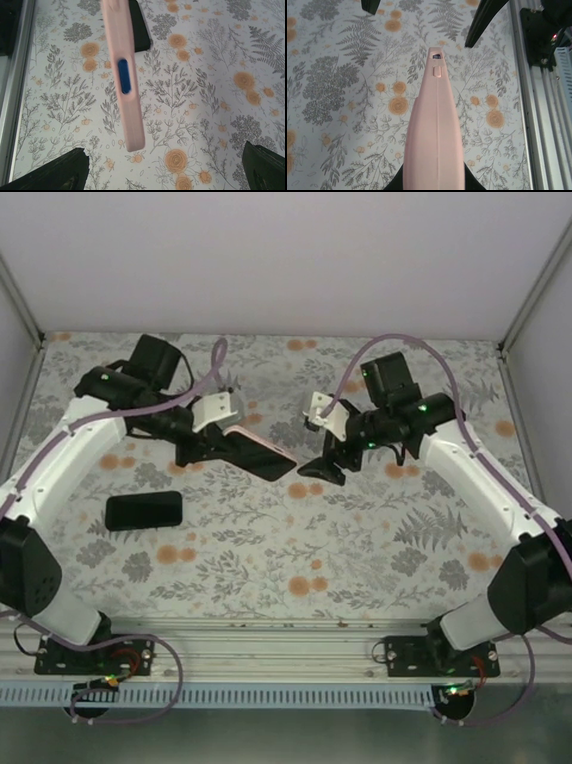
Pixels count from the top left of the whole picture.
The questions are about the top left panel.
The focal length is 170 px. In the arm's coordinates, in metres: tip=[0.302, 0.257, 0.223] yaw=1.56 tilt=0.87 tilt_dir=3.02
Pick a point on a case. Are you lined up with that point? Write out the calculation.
Case: pixel (126, 95)
Spot straight below the gripper: (155, 166)
Offset right in the image ≈ -0.024 m
Offset up in the image ≈ 0.030 m
Image right, in the arm's axes = (cos(yaw), sin(yaw)) = (cos(1.56), sin(1.56)) = (0.011, 1.000)
Image up, in the arm's axes = (-sin(yaw), cos(yaw)) = (-1.000, 0.011)
Move = offset right · image right + offset up · image up = -0.024 · (0.011, 1.000) + 0.030 · (-1.000, 0.011) = (-0.030, -0.024) m
New position = tip + move = (0.302, 0.257) + (-0.030, -0.024) = (0.272, 0.233) m
Distance to move = √((-0.030)² + (-0.024)²) = 0.038 m
Lined up (within 0.02 m)? 0.038 ≥ 0.02, so no
